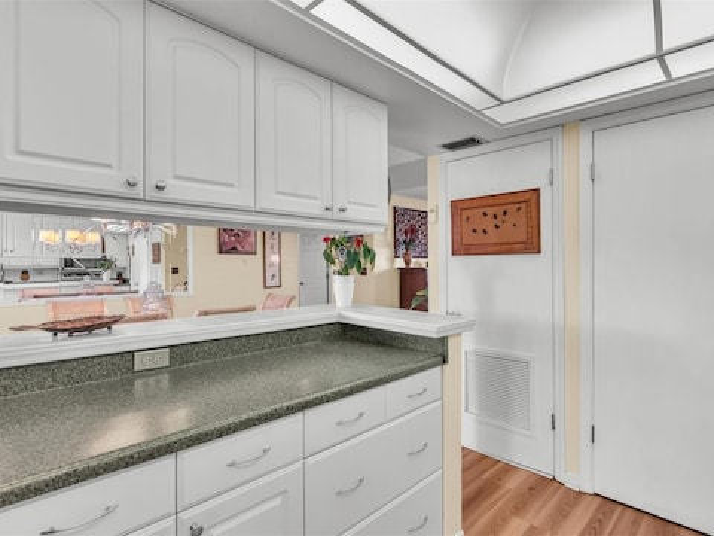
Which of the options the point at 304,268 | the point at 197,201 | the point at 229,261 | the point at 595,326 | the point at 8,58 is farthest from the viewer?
the point at 304,268

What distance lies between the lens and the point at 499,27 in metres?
1.75

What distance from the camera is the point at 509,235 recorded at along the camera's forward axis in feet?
8.17

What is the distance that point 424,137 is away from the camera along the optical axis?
8.14ft

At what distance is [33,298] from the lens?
4.29m

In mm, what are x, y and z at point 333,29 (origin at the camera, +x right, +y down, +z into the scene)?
(-83, -837, 1360)

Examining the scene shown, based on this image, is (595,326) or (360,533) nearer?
(360,533)

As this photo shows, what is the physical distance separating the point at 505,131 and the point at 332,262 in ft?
4.28

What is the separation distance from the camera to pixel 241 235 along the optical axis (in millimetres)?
5536

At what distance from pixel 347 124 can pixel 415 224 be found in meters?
4.96

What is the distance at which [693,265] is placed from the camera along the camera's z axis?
1885 millimetres

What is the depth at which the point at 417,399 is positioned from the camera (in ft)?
5.22

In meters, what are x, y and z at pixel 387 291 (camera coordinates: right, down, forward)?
(0.49, 0.38, 6.43)

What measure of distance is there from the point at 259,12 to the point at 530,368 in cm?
231

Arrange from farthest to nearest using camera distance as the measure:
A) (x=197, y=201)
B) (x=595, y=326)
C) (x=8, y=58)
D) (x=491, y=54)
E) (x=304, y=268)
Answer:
(x=304, y=268)
(x=595, y=326)
(x=491, y=54)
(x=197, y=201)
(x=8, y=58)

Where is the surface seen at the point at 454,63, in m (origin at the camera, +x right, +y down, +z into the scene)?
(0.42, -0.90, 1.72)

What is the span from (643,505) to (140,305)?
4.63m

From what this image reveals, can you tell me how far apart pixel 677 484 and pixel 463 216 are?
181 cm

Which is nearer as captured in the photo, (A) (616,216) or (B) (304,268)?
(A) (616,216)

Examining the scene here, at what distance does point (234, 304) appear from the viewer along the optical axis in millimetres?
5528

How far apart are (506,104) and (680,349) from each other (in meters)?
1.49

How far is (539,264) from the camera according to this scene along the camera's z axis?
7.81 ft

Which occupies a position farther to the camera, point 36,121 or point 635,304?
point 635,304
